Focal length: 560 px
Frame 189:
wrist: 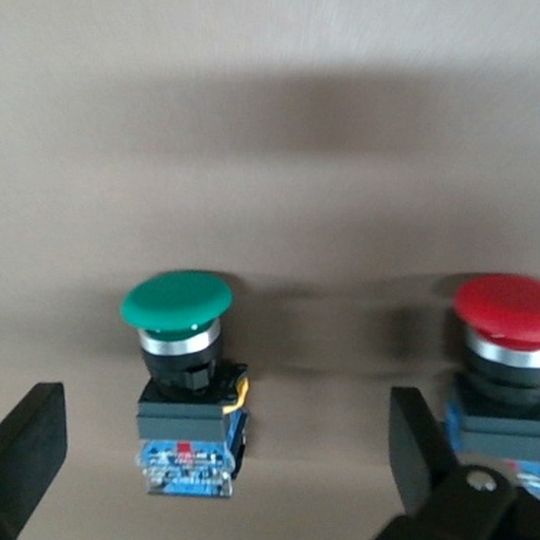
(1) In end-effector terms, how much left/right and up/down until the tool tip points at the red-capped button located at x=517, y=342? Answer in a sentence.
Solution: The move is 90 mm to the right and 13 mm up.
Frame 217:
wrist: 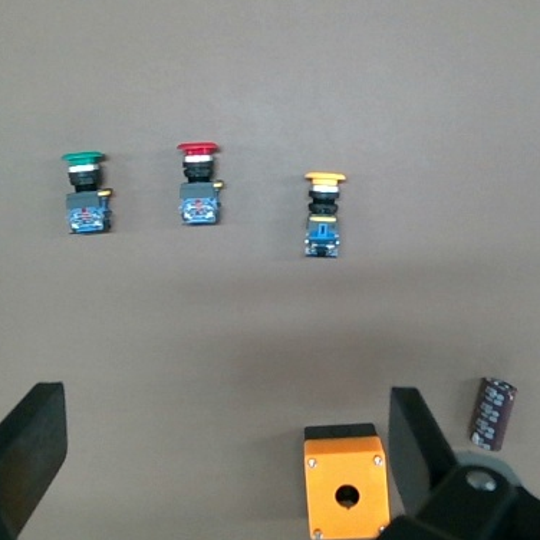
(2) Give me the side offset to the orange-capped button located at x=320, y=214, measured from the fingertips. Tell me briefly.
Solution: 63 mm to the right, roughly.
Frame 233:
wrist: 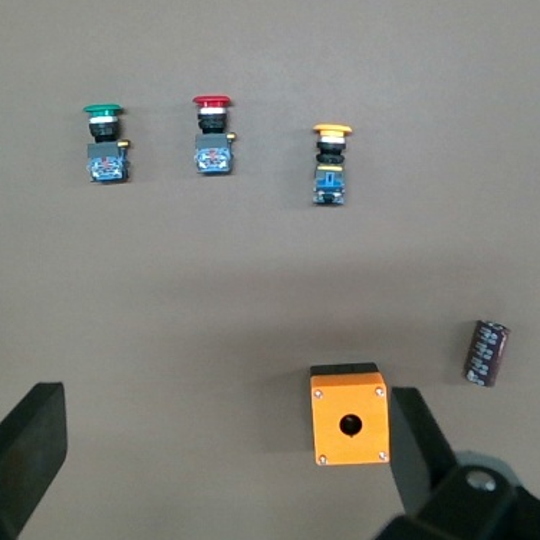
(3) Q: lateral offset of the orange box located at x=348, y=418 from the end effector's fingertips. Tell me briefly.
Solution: Should be 91 mm to the right.
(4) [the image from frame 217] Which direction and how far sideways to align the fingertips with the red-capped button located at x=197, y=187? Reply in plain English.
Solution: For the red-capped button located at x=197, y=187: 54 mm to the left.
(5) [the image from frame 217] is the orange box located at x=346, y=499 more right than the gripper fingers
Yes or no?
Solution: Yes
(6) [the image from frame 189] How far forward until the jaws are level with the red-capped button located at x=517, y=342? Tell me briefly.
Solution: Close to 12 mm.
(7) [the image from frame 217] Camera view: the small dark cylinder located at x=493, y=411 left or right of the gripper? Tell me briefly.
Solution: Right, that's it.
